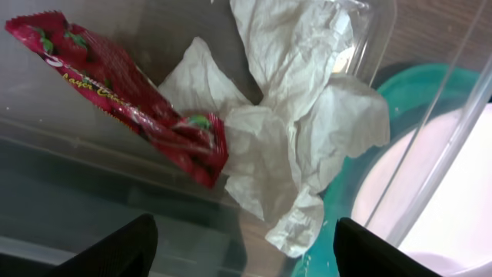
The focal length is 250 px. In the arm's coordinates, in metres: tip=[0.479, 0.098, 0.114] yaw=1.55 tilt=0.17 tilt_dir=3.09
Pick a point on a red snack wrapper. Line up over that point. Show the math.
Red snack wrapper: at (131, 101)
Going straight down, the gripper lands at: (244, 154)
Offset right in the image ~ -0.070 m
Offset up in the image ~ 0.038 m
Image right, in the arm's axes = (cos(yaw), sin(yaw)) = (cos(1.55), sin(1.55)) = (0.021, 1.000)
Image up, in the arm's axes = (-sin(yaw), cos(yaw)) = (-1.000, 0.021)
Move = offset right * image right + offset up * image up = -0.070 * (0.021, 1.000) + 0.038 * (-1.000, 0.021) = (-0.039, -0.069) m
New position = tip + move = (0.479, 0.098) + (-0.039, -0.069) = (0.440, 0.029) m
Length of the move = sqrt((-0.039)**2 + (-0.069)**2) = 0.079 m
Lined up before the move (within 0.02 m)? 0.079 >= 0.02, so no
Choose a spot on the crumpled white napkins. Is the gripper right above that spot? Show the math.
Crumpled white napkins: at (292, 131)
Going straight down, the gripper lands at: (244, 154)
Offset right in the image ~ 0.031 m
Offset up in the image ~ 0.020 m
Image right, in the arm's axes = (cos(yaw), sin(yaw)) = (cos(1.55), sin(1.55)) = (0.021, 1.000)
Image up, in the arm's axes = (-sin(yaw), cos(yaw)) = (-1.000, 0.021)
Move = offset right * image right + offset up * image up = 0.031 * (0.021, 1.000) + 0.020 * (-1.000, 0.021) = (-0.019, 0.031) m
New position = tip + move = (0.479, 0.098) + (-0.019, 0.031) = (0.460, 0.129) m
Length of the move = sqrt((-0.019)**2 + 0.031**2) = 0.036 m
Lined up (within 0.02 m)? 0.036 >= 0.02, so no
